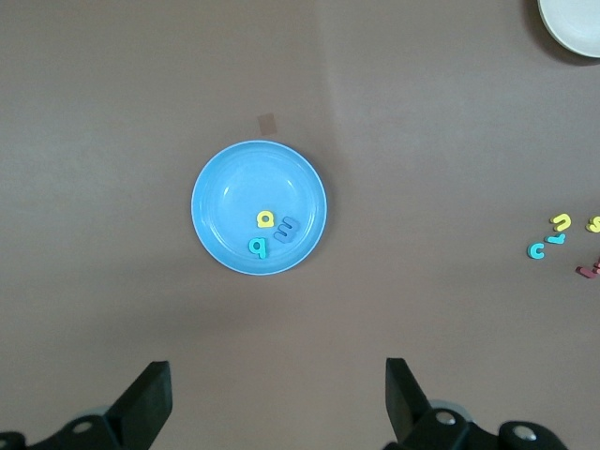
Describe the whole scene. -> A blue plate holding a few colorful letter-shaped pieces sits on a plain brownish-grey surface. More small colorful pieces lie loose at the right, and part of a white dish shows in the top right corner. Two black gripper parts reach in from the bottom edge.
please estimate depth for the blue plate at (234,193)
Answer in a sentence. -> I'd estimate 54.7 cm.
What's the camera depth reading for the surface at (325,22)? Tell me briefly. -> About 52.0 cm.
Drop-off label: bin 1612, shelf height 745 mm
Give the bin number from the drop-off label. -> Bin 1612
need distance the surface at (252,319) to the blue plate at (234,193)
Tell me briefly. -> 20.1 cm or so.
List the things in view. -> Two plates, colorful letter-shaped pieces, two black gripper parts, a brownish-grey surface
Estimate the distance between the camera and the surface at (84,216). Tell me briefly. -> Depth: 55.7 cm.
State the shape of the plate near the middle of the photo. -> The plate is round.
